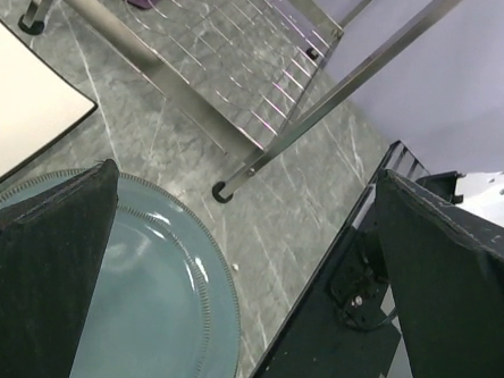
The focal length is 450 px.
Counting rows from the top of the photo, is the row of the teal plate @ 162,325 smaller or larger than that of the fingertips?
larger

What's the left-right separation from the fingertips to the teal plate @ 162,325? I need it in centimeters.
7.2 cm left

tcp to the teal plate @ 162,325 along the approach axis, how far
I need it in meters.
0.015 m

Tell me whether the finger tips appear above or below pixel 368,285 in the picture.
above

